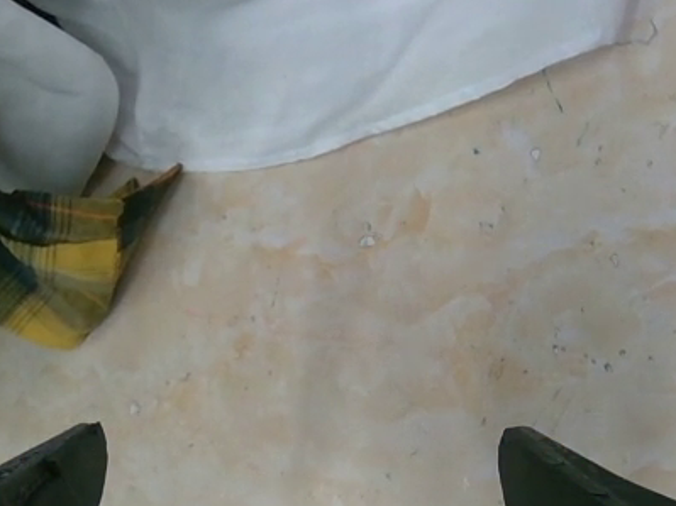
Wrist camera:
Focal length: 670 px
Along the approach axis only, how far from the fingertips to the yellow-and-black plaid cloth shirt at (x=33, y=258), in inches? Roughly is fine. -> 7 inches.
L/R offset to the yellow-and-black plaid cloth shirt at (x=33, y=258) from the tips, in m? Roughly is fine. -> Close to 0.15 meters to the left.
